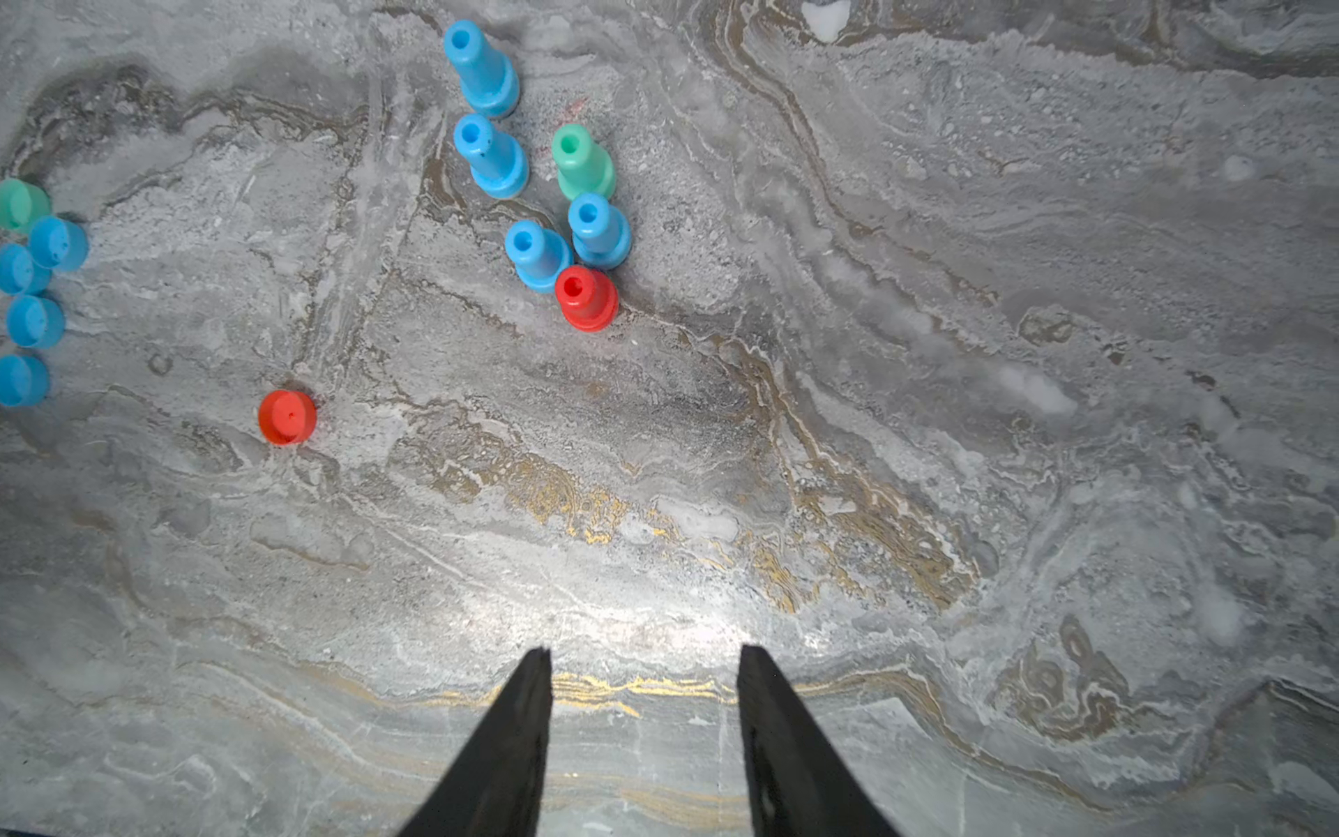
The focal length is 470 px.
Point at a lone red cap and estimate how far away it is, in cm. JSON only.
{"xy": [287, 416], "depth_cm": 24.0}
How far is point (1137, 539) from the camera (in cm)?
20.0
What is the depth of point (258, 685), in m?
0.244
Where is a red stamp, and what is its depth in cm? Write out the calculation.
Pixel: (588, 298)
Edges: (567, 268), (606, 326)
Apparent size = sqrt((606 - 567)^2 + (326 - 268)^2) = 70 px
Actual size: about 3.1 cm
Depth = focal length * actual size / apparent size = 470 * 3.1 / 70 = 20.8 cm
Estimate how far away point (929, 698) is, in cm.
20.9
